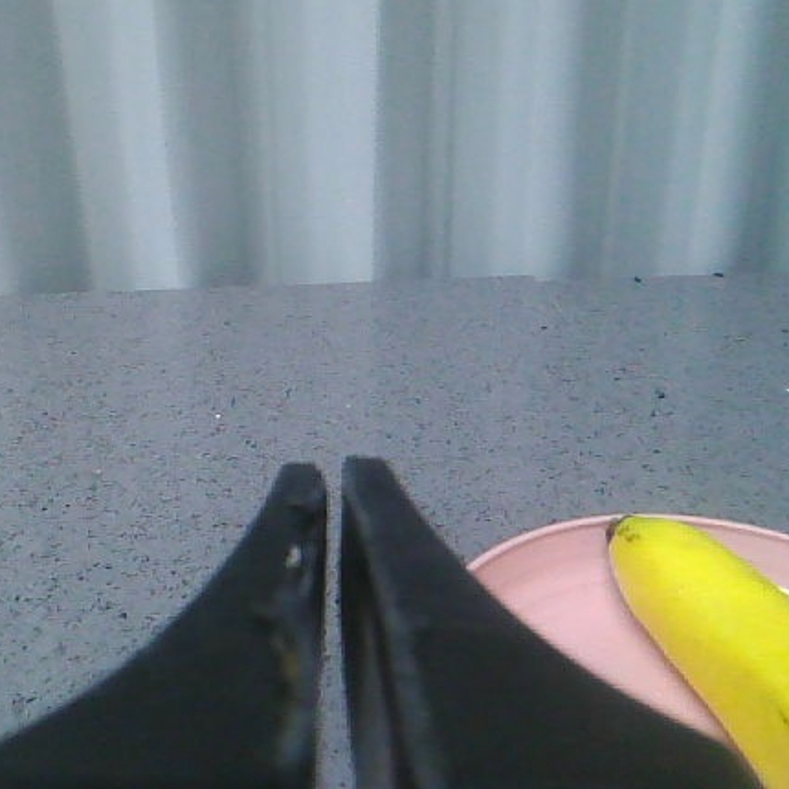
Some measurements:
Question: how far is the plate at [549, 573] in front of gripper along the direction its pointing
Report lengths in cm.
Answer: about 20.0 centimeters

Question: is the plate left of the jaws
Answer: no

